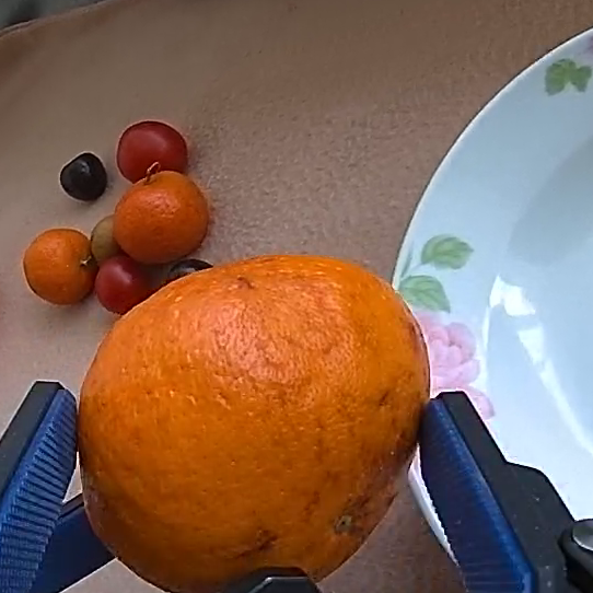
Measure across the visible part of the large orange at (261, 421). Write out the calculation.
Physical span ≈ 6.2 cm
Endpoints: (81, 454), (428, 392)
Span in the image = √((428 − 81)² + (454 − 392)²) = 352 px
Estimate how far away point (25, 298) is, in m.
0.356
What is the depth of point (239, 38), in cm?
34.3
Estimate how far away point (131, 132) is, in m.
0.318
